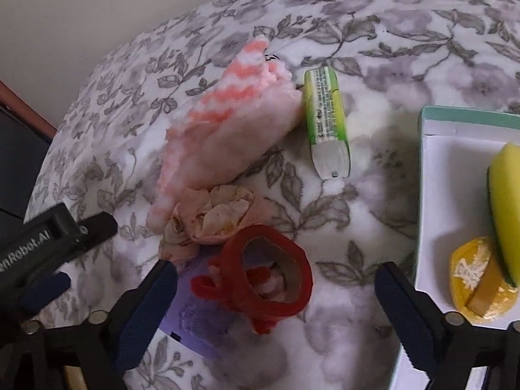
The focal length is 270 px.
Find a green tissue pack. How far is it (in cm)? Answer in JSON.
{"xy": [324, 117], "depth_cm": 14.8}
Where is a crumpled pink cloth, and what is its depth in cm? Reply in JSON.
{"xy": [213, 216], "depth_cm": 16.7}
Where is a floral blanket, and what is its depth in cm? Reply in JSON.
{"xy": [419, 26], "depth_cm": 20.4}
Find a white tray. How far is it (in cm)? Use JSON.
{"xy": [433, 185], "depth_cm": 14.9}
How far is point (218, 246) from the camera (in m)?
0.170
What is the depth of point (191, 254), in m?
0.168
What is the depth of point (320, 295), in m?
0.153
